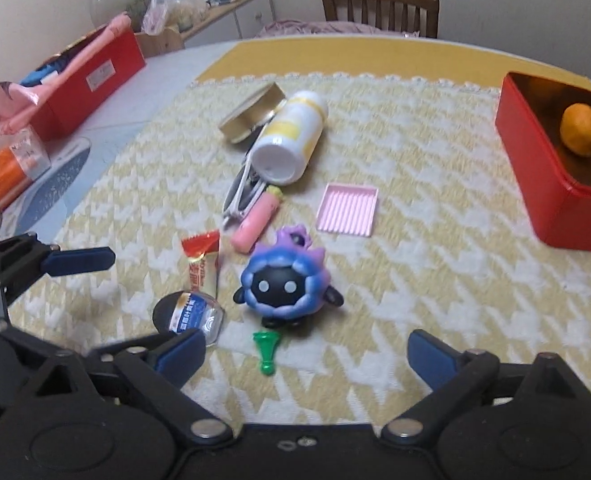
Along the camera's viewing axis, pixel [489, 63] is 16 inches out.
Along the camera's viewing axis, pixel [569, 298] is 7 inches out.
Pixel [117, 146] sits 17 inches from the camera.
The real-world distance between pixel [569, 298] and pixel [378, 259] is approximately 6 inches.
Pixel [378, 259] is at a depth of 9 inches.
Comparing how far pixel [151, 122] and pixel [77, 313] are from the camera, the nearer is pixel [77, 313].
